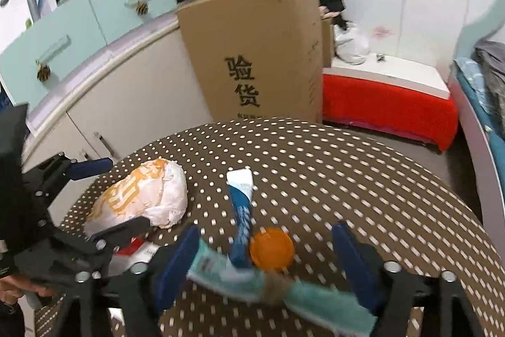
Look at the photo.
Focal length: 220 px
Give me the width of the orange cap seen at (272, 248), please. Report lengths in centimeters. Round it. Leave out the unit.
3
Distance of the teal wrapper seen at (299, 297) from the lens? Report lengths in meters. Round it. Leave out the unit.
0.12
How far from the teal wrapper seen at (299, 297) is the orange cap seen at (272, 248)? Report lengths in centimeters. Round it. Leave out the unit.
4
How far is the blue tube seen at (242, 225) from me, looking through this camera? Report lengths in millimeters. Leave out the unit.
156
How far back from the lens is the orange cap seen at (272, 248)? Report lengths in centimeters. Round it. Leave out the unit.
14
